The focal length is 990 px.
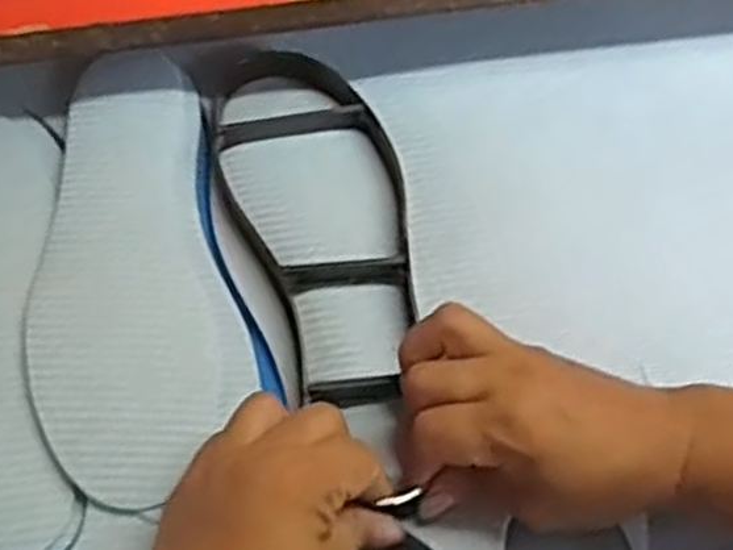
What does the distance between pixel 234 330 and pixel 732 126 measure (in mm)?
327

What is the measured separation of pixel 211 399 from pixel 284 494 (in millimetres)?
101

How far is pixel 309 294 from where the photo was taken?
1.634 feet

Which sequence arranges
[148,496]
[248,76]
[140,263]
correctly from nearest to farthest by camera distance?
[148,496]
[140,263]
[248,76]

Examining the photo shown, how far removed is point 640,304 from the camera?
0.60 metres

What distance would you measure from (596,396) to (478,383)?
0.168 ft

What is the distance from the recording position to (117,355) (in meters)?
0.48

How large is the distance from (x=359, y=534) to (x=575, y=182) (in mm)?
270

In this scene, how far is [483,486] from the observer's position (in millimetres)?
427

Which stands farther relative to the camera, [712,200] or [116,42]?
[712,200]

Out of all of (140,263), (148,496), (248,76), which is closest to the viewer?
(148,496)

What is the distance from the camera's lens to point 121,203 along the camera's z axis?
521 millimetres

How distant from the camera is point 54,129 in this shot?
551 millimetres

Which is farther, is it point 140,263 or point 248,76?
point 248,76

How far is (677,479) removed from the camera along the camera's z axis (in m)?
0.41

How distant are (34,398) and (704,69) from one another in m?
0.42

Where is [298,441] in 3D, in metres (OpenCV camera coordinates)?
(-0.028, 0.068, 0.406)

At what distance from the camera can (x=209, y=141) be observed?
548mm

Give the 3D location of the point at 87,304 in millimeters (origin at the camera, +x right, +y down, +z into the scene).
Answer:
(-140, 15, 493)

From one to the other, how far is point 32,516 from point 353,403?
0.510 feet

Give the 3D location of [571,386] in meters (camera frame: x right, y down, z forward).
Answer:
(0.087, 0.047, 0.425)

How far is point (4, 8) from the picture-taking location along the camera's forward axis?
1.609 ft

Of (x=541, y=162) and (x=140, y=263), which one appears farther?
(x=541, y=162)
